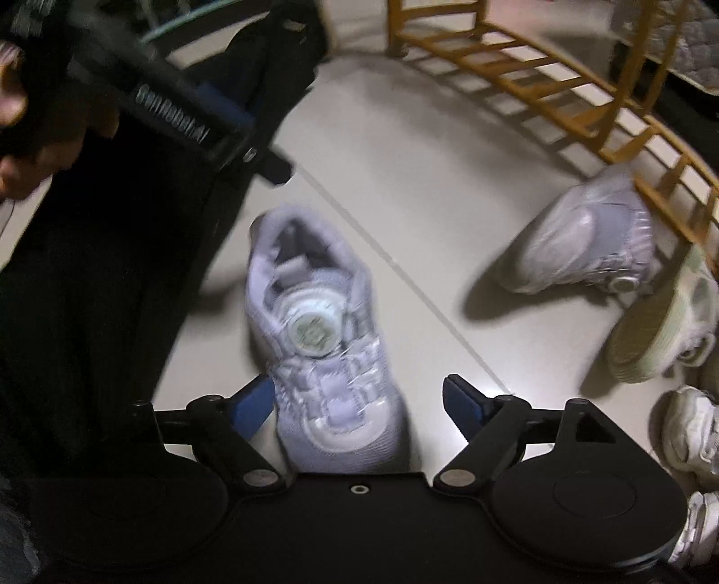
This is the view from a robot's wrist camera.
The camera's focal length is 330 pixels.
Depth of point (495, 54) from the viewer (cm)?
about 47.5 cm
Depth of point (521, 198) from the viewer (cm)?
about 30.9 cm
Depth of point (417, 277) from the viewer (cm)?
about 27.7 cm
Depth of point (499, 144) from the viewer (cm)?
about 34.7 cm
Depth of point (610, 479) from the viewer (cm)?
about 4.5 cm
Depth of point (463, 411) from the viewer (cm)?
about 11.2 cm
